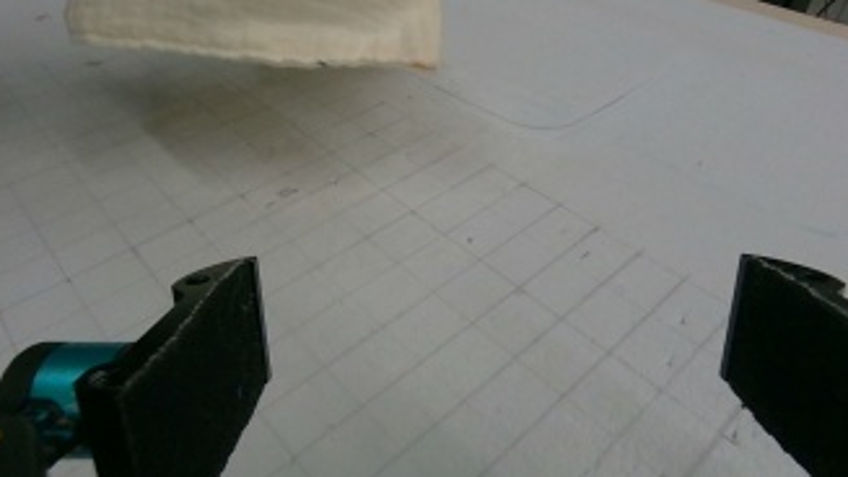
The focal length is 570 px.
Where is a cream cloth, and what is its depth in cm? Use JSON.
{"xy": [276, 9], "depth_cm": 21.6}
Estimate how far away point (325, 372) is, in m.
0.178
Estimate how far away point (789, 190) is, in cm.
24.3
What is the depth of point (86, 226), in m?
0.229
